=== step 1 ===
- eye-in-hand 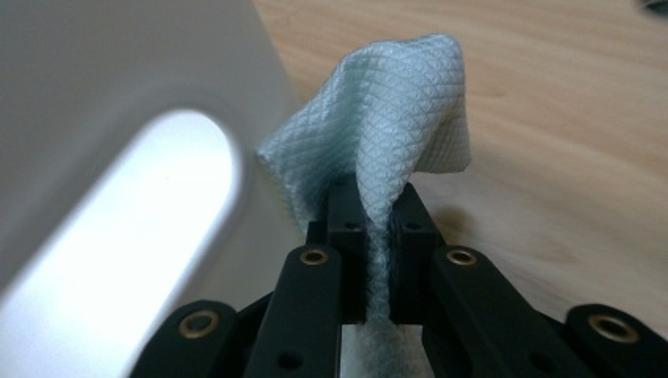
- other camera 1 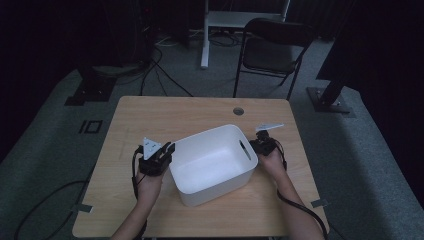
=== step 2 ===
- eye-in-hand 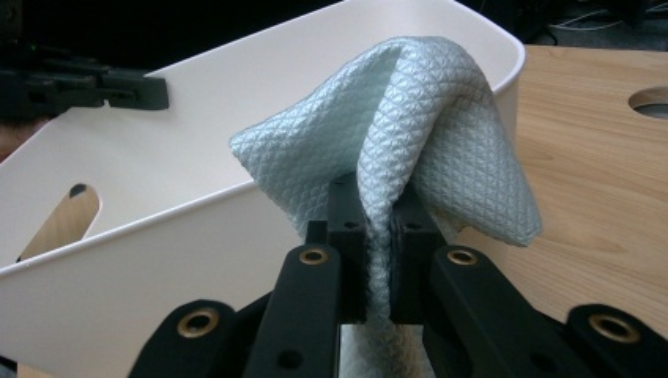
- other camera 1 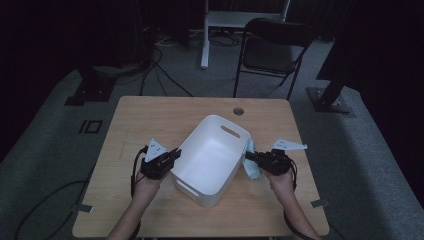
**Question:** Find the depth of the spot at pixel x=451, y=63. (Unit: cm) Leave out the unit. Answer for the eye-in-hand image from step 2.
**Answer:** 8.4

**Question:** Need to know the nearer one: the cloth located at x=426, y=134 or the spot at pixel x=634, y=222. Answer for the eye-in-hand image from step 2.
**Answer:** cloth located at x=426, y=134

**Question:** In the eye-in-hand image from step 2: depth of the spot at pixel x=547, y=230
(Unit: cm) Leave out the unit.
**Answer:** 22.3

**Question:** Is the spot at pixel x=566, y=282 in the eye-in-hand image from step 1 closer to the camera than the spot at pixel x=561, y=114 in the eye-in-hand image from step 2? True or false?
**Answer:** True

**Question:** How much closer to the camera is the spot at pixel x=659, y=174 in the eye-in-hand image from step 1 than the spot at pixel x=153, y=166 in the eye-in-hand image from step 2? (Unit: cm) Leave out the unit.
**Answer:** 14.5

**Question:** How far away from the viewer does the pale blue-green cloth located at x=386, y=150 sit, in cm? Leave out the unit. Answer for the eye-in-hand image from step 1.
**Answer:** 9.0

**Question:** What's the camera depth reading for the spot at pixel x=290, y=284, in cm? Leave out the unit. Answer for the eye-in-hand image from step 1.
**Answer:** 6.4

